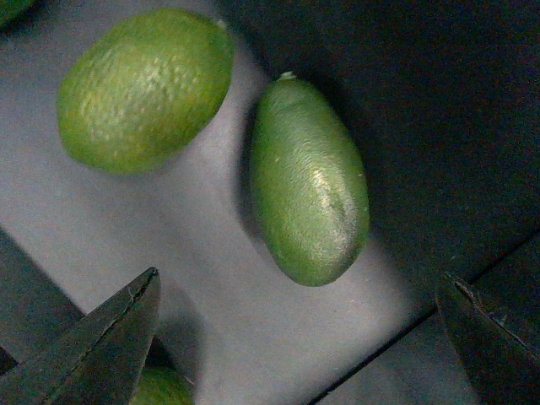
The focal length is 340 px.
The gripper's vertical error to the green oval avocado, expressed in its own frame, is 1.0cm up.
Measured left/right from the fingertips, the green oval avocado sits 0.7cm to the right.
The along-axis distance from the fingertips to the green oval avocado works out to 4.8cm.
